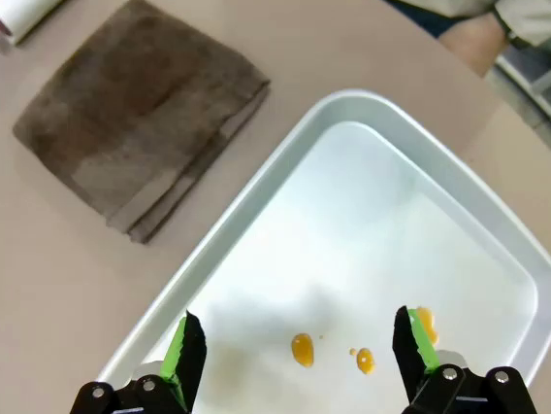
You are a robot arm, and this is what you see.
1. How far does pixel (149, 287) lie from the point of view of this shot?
0.237 m
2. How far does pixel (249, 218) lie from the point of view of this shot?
0.245 m
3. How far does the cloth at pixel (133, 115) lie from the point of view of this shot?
0.249 m
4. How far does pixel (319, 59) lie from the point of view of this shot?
0.289 m
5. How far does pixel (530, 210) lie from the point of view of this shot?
0.286 m
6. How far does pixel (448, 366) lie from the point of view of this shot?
0.086 m
